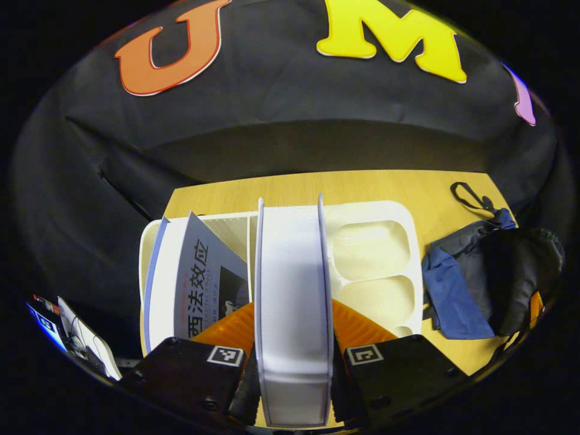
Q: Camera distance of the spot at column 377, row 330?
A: Approximately 82 mm.
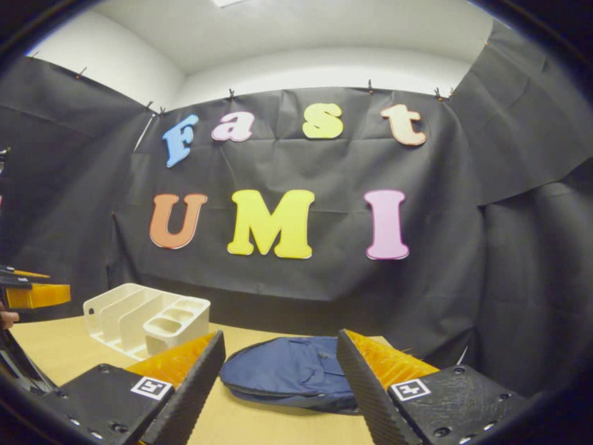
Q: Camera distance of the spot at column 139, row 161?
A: Approximately 1364 mm.
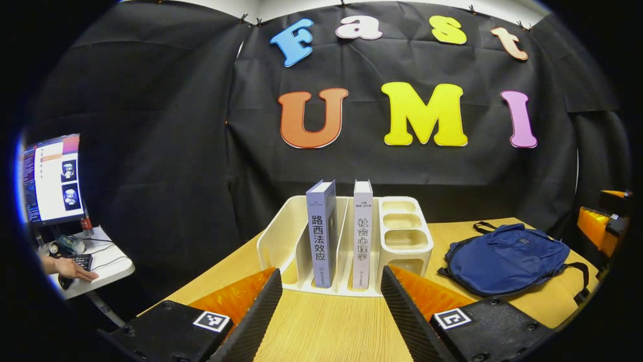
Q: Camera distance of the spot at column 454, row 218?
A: Approximately 717 mm.
